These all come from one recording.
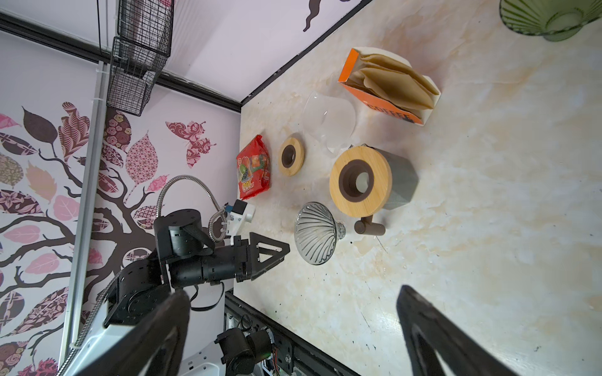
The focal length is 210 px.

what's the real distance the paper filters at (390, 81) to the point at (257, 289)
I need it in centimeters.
64.3 centimetres
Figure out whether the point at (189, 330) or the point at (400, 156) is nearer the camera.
the point at (400, 156)
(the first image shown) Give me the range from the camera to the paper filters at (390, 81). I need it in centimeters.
33.9 centimetres
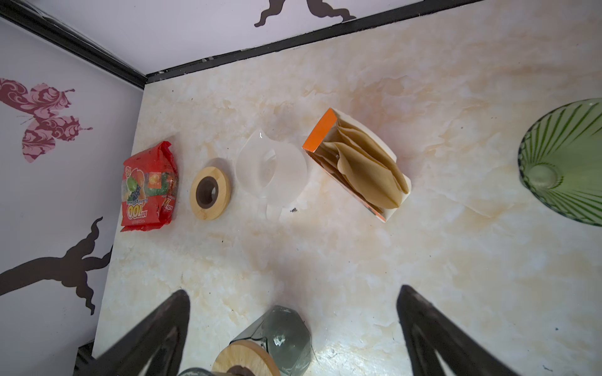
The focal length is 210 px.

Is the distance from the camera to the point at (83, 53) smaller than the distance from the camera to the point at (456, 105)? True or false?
false
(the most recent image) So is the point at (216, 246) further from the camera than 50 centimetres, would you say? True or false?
false
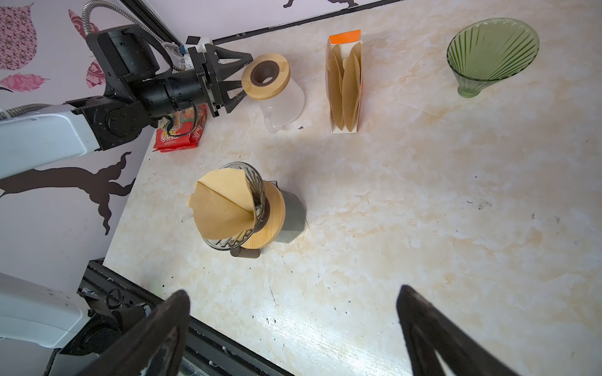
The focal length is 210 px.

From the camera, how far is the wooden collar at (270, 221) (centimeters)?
30.9 centimetres
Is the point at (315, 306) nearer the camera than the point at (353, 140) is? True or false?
true
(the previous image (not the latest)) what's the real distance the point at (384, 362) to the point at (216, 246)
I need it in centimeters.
32.1 centimetres
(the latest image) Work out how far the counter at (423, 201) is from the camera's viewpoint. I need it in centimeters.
33.2 centimetres
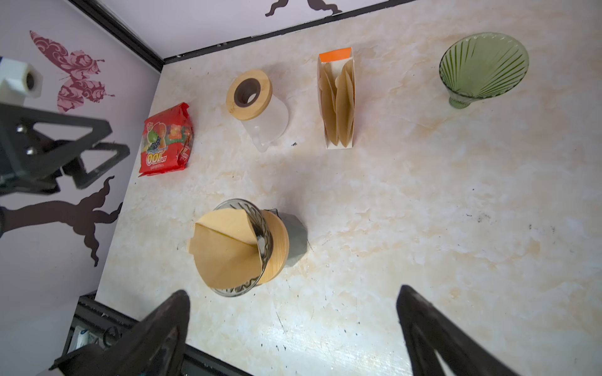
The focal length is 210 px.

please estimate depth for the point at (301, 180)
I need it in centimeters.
43.0 centimetres
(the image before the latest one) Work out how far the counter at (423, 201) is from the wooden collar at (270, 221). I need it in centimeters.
24.1 centimetres
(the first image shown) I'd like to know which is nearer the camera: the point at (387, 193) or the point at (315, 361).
the point at (387, 193)
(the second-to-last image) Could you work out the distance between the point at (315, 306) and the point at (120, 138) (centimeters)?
39.0 centimetres
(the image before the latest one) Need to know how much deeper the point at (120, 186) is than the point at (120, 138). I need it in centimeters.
37.8 centimetres
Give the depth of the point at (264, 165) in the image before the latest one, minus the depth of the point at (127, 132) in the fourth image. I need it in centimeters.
-21.6 centimetres
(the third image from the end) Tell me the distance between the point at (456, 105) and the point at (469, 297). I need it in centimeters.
22.2 centimetres
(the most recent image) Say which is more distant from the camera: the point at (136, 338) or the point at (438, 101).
the point at (438, 101)
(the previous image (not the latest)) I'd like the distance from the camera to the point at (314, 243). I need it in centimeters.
38.1 centimetres
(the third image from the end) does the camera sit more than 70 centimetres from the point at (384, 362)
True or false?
false
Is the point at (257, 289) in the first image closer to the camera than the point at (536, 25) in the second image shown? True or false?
false
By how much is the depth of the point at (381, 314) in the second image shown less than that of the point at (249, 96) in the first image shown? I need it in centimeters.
61.4 centimetres
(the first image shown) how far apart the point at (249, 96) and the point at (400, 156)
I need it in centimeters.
70.2 centimetres
